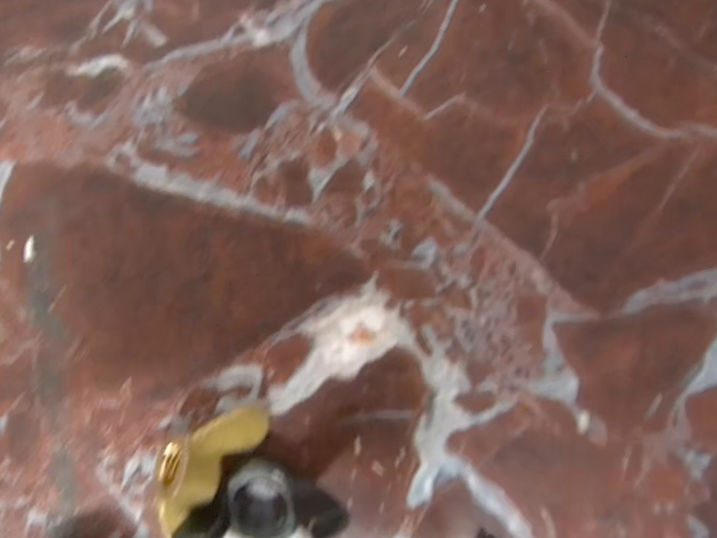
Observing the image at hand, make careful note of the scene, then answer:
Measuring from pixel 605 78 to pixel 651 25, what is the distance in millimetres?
14

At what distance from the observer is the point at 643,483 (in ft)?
0.447

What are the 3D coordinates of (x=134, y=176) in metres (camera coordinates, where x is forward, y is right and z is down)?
(0.116, -0.057, -0.022)

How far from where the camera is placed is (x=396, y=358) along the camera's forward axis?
127 mm

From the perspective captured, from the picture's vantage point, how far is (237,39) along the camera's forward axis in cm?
11.9

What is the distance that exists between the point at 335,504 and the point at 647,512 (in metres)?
0.074

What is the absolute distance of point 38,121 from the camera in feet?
0.368

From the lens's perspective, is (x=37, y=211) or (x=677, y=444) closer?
(x=37, y=211)

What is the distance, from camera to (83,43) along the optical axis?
0.372 ft

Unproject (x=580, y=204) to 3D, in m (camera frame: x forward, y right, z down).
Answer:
(0.132, 0.048, -0.014)

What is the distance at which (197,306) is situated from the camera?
0.120 m

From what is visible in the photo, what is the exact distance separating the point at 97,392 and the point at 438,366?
8.7 centimetres

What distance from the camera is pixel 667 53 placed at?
0.134 metres

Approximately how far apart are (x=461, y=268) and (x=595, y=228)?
30mm

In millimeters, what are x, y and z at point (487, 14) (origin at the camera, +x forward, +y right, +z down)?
(128, 27, -55)

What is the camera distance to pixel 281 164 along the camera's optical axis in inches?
4.80

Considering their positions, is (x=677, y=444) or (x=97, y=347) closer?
(x=97, y=347)

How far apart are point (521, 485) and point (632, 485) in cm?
2.4

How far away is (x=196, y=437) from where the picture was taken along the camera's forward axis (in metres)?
0.111

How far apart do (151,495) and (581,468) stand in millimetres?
105
